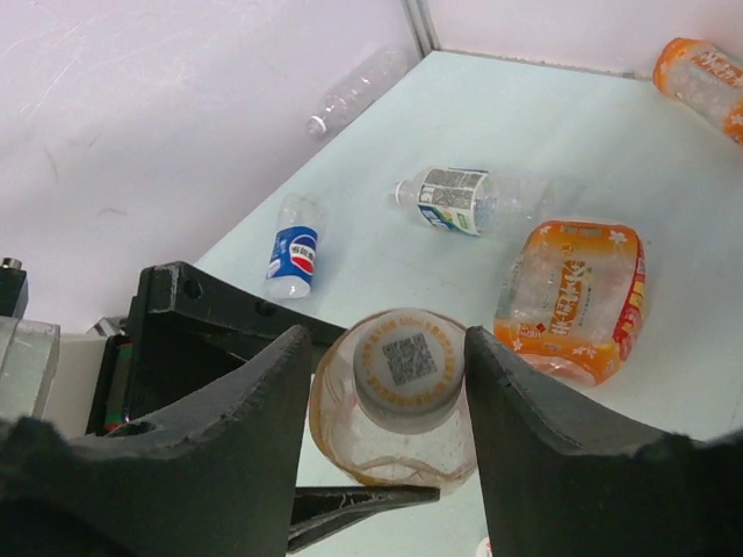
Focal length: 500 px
Check whether the printed code at (406, 353) sits less than 0.01 meters away from the jaw tips. Write 1 for yes and 0 for no.
Answer: 0
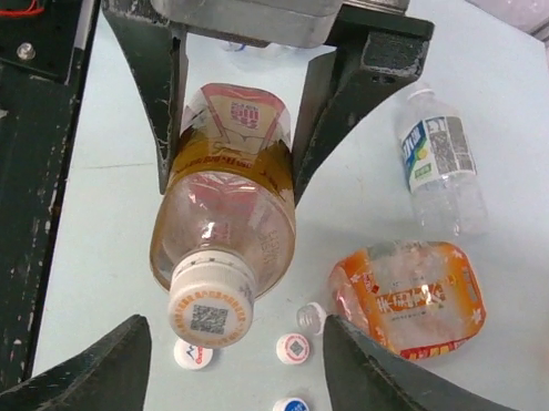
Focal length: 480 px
Check whether the white cap at (211, 293) sits less than 0.03 meters away from the jaw tips. Write 1 for yes and 0 for no.
Answer: 1
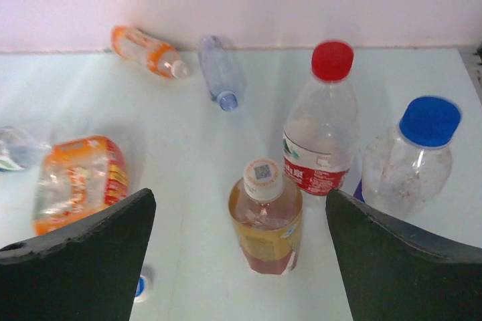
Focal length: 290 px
Check whether the printed code at (262, 173) sits less than 0.1 meters away from the jaw tips. Write 1 for yes and 0 for no.
Answer: 1
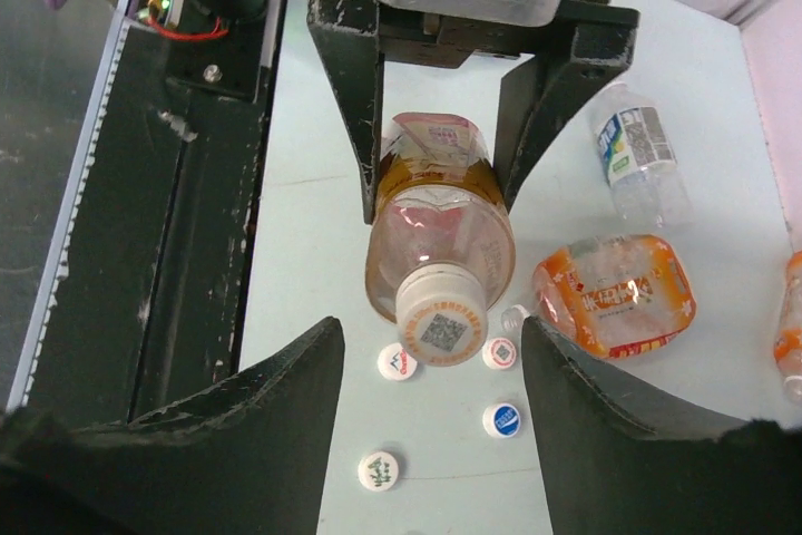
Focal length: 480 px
Check whether the white cap at (440, 295) sits less than 0.02 meters away from the jaw tips. Write 1 for yes and 0 for no.
Answer: 1
